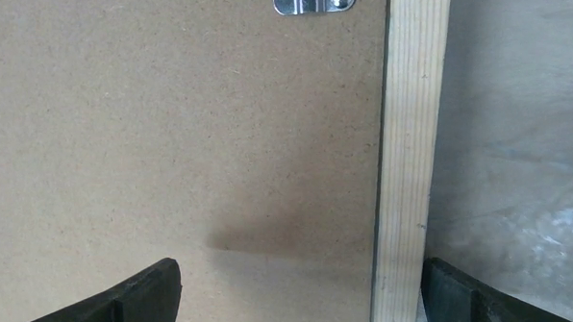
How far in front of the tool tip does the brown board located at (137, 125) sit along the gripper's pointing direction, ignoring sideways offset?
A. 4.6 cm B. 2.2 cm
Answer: A
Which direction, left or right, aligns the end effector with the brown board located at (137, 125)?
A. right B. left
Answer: B
